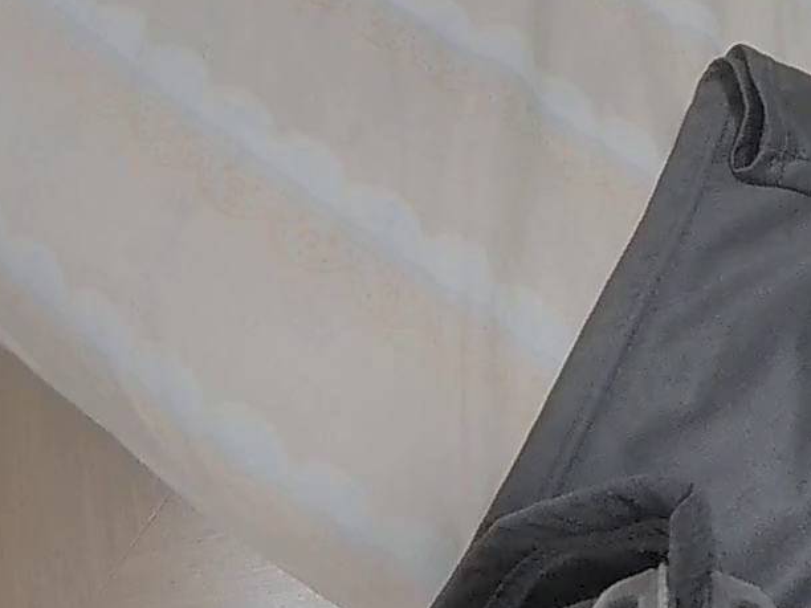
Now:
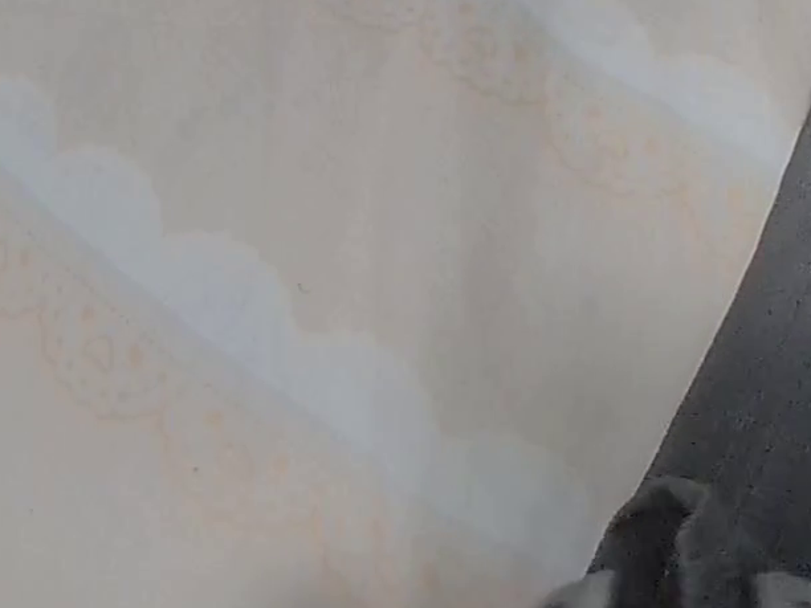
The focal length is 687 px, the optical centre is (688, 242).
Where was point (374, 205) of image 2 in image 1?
[460, 178]
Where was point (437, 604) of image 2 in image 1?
[491, 363]
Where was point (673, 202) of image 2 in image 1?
[604, 188]
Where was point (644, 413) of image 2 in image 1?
[590, 282]
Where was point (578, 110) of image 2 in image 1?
[558, 141]
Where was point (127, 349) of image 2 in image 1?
[328, 237]
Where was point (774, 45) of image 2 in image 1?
[656, 115]
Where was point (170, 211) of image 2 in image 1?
[350, 172]
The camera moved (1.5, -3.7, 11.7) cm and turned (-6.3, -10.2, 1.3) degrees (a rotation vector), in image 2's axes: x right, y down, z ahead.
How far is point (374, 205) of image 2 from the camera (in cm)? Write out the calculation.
In image 1: (460, 178)
Lens distortion: too large to triangulate
Estimated depth ≈ 10.3 cm
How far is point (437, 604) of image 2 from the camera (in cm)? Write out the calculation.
In image 1: (491, 363)
Lens distortion: too large to triangulate
Estimated depth ≈ 8.8 cm
